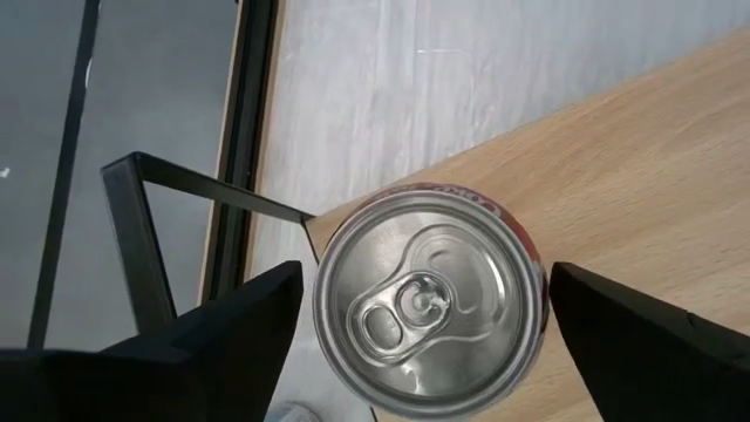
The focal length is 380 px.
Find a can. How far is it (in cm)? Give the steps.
Pixel: (430, 303)
Endpoints: (313, 300), (547, 300)
Apparent size = 547 - 313 = 234 px
Actual size ≈ 5.4 cm
Distance = focal length · actual size / apparent size = 380 · 5.4 / 234 = 8.8 cm
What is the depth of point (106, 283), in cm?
127.7
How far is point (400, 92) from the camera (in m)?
0.272
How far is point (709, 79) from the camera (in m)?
0.191
